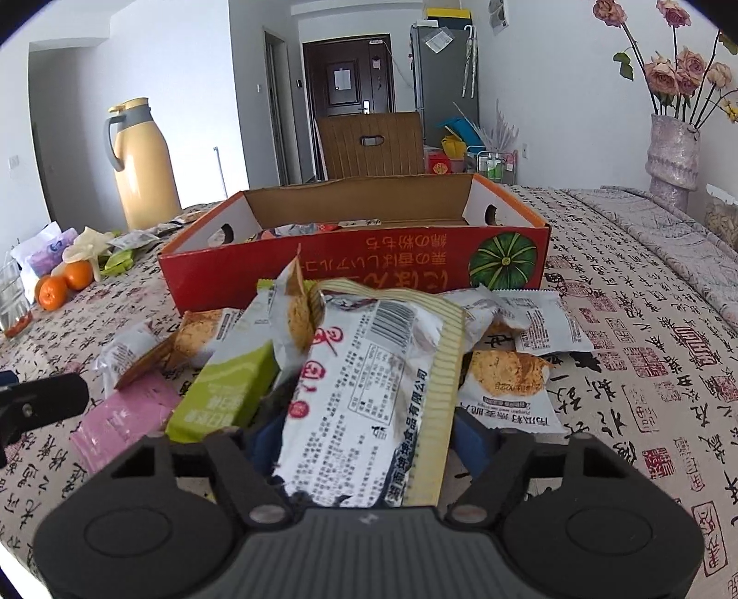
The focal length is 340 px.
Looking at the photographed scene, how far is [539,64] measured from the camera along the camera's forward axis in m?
1.124

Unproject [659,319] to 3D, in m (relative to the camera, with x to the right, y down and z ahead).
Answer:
(0.268, -0.013, 0.234)

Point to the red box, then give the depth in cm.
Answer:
(360, 270), 25.1 cm

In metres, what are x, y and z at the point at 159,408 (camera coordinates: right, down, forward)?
(-0.124, 0.044, 0.172)

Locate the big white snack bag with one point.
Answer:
[369, 396]

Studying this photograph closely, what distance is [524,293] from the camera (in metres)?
0.248

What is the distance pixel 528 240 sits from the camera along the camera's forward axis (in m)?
0.234

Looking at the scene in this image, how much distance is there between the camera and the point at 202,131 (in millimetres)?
2210

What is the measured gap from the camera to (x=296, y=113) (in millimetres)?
3453

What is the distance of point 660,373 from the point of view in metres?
0.184

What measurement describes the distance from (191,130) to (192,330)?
2.915 metres

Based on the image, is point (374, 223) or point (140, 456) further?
point (374, 223)

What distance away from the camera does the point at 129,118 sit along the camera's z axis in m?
0.475

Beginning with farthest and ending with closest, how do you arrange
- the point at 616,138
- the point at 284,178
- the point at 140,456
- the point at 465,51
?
the point at 284,178 → the point at 465,51 → the point at 616,138 → the point at 140,456

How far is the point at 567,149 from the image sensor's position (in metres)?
1.116

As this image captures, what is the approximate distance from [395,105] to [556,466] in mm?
4816

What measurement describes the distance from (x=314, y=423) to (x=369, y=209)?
0.382 m

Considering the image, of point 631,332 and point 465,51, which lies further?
point 465,51

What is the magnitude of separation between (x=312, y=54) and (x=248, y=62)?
1.860m
